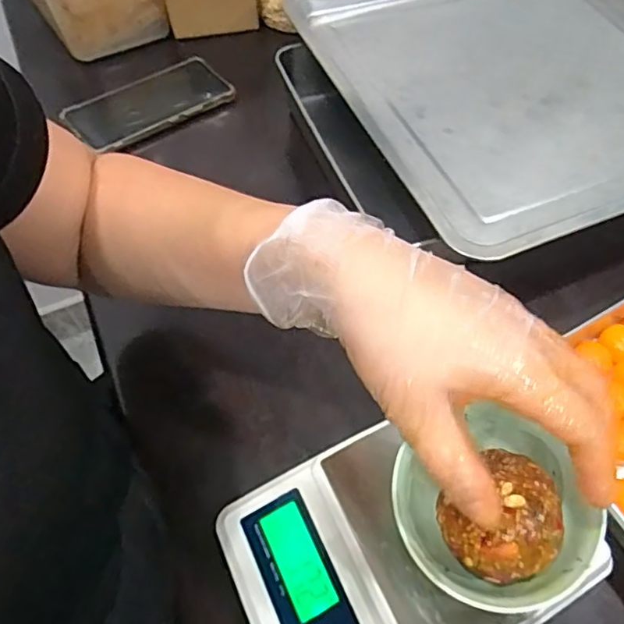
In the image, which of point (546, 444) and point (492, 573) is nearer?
point (492, 573)

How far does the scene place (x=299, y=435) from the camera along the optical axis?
0.424 metres

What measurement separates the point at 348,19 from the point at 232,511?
0.510 metres

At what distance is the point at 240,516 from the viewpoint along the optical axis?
0.374 meters

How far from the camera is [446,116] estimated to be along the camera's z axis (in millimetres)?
518

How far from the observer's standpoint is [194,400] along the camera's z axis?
448 millimetres

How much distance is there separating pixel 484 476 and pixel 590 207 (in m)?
0.293

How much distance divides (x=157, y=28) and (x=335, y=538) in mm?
617

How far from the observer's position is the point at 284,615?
13.44 inches

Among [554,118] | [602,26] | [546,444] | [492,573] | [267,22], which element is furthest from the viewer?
[267,22]

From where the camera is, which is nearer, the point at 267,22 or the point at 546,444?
the point at 546,444

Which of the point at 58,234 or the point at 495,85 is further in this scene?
the point at 495,85

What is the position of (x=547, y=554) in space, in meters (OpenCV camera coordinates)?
(0.119, 0.121, 0.278)

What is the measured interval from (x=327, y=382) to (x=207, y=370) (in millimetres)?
96

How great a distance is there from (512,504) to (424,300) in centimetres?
12.8

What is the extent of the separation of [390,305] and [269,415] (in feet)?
0.770

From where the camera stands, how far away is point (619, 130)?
493 mm

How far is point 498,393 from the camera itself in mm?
226

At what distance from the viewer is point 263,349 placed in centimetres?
46.5

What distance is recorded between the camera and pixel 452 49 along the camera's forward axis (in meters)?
0.580

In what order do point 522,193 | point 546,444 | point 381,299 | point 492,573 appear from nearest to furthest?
1. point 381,299
2. point 492,573
3. point 546,444
4. point 522,193

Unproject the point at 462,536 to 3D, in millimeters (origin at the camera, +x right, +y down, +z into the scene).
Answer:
(79, 115, 289)

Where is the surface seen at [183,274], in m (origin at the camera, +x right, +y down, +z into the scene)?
(-0.064, -0.020, 0.304)
